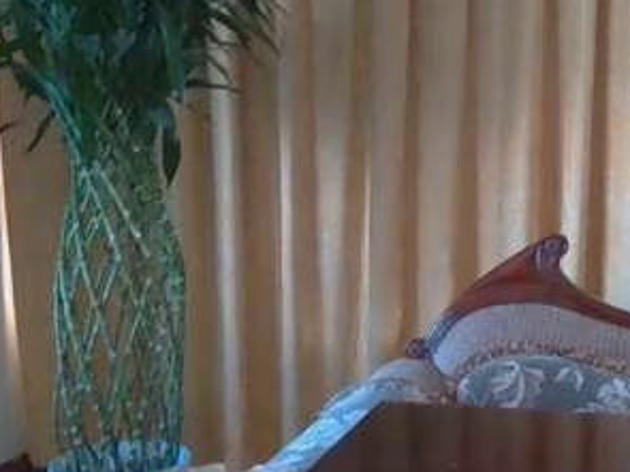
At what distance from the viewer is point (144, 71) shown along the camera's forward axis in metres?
1.99

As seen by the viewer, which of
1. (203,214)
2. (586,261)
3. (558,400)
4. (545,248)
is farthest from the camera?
(203,214)

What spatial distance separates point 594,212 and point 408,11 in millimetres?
799

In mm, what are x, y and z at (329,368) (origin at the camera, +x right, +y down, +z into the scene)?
(50, 420, 2676)

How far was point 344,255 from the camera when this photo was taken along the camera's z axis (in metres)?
2.64

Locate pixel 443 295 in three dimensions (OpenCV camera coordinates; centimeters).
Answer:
(39.1, 18.2, 254.3)

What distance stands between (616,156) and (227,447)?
59.62 inches

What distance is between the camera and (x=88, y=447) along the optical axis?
210.4 centimetres

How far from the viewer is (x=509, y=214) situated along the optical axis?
8.036 feet

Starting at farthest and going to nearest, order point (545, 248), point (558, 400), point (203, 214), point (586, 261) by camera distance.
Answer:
point (203, 214) → point (586, 261) → point (545, 248) → point (558, 400)

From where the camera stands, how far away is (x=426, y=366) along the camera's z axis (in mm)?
1927

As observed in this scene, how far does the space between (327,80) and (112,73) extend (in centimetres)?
79.1

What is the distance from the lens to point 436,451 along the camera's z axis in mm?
677

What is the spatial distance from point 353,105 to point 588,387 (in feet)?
4.15

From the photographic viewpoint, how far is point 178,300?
2.15 m

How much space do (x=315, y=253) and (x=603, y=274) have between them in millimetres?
888

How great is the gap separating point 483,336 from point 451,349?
9.1 centimetres

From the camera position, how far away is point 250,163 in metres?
2.71

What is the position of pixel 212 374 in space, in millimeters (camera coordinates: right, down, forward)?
(-323, 450, 2776)

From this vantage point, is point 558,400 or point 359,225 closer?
point 558,400

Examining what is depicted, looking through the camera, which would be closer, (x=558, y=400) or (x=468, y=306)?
(x=558, y=400)

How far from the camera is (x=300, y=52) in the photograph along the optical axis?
2.63 m

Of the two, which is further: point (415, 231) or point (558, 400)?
point (415, 231)
